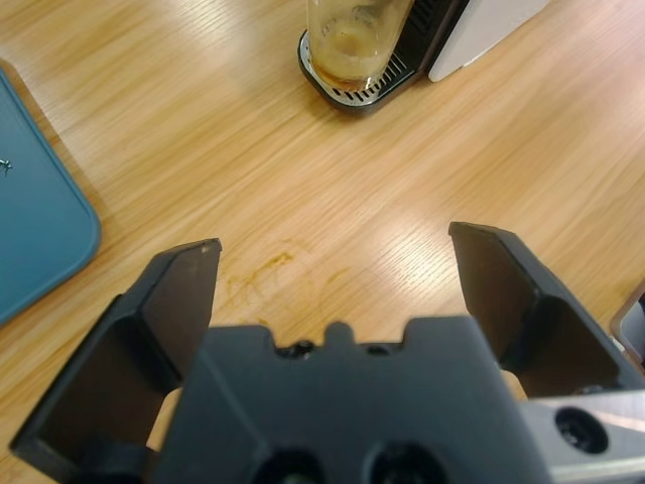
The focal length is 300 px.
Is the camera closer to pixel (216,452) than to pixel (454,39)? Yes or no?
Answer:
Yes.
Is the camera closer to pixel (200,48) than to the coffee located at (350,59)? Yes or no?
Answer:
No.
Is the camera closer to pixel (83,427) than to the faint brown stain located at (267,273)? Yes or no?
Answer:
Yes.
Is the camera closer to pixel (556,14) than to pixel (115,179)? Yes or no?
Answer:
No.
